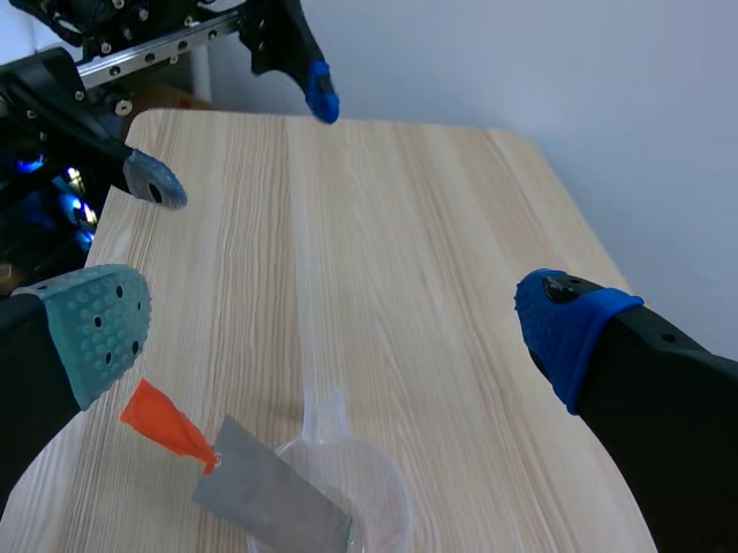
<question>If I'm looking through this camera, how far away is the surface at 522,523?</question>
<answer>343 mm</answer>
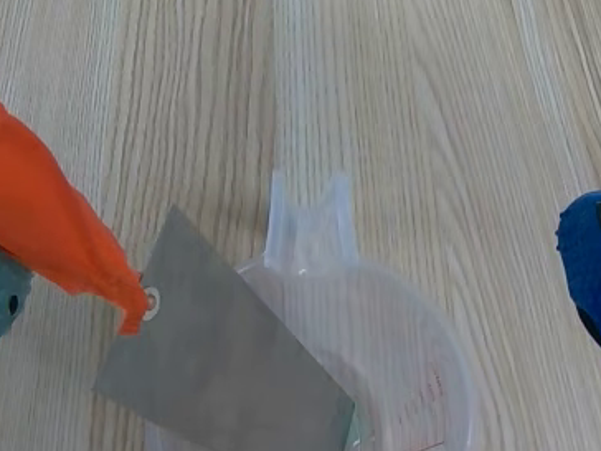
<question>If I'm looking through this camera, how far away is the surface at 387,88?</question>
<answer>338 mm</answer>
